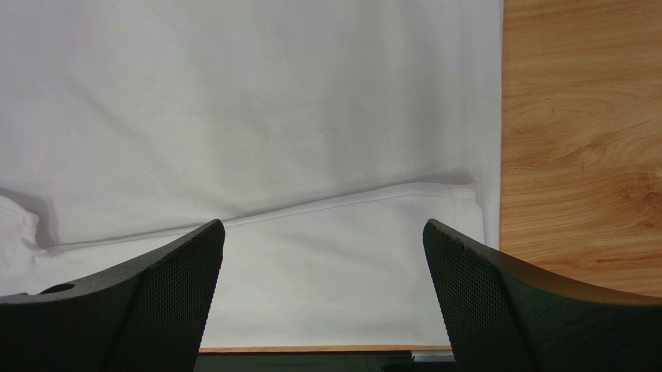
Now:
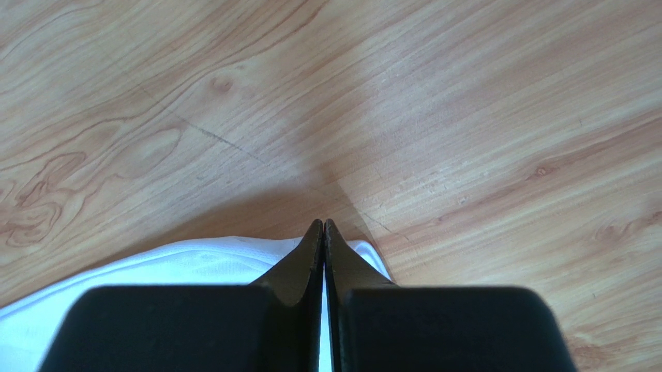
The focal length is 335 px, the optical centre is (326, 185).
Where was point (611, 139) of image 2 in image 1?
out of view
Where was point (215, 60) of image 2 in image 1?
out of view
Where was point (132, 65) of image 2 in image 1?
out of view
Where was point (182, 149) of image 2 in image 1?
out of view
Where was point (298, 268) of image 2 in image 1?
on the gripper
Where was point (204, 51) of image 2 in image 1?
out of view
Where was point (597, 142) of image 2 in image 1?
out of view
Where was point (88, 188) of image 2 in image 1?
out of view
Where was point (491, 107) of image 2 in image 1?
out of view
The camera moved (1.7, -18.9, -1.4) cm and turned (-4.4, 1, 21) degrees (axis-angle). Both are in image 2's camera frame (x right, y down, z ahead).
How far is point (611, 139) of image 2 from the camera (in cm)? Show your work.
In image 1: out of view, so can't triangulate
Depth ≈ 15.7 cm
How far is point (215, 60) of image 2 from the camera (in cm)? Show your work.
In image 1: out of view, so can't triangulate
Depth ≈ 14.5 cm
